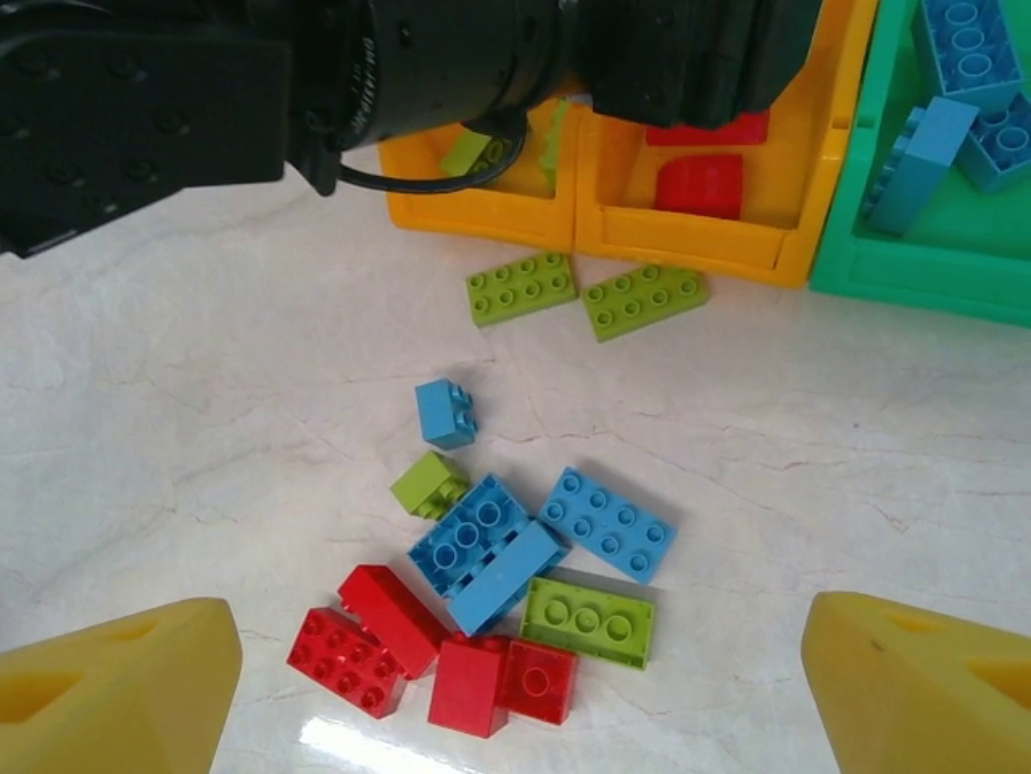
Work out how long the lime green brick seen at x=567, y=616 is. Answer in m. around 0.063 metres
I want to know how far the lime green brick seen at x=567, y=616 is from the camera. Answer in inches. around 12.4 inches
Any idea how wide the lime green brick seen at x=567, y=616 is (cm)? around 3.1 centimetres
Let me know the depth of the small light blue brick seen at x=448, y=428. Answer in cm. around 34.2 centimetres
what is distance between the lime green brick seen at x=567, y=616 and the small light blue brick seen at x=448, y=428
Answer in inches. around 4.5 inches
